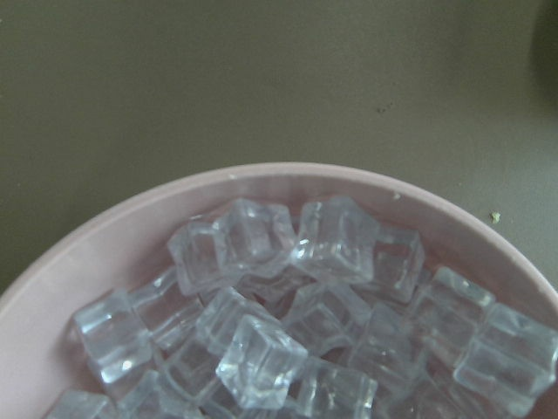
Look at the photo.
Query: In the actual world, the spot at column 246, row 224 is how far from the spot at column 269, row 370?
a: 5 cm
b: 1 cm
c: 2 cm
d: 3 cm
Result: a
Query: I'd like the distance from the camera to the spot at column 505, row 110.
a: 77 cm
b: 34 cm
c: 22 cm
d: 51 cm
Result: c
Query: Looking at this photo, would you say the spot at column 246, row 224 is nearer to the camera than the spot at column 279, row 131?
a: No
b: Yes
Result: b
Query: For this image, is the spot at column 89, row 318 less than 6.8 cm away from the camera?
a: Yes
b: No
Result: b
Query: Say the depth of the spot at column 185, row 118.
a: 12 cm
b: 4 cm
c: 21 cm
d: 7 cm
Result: c
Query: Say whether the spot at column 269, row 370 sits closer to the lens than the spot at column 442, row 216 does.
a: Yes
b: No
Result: b
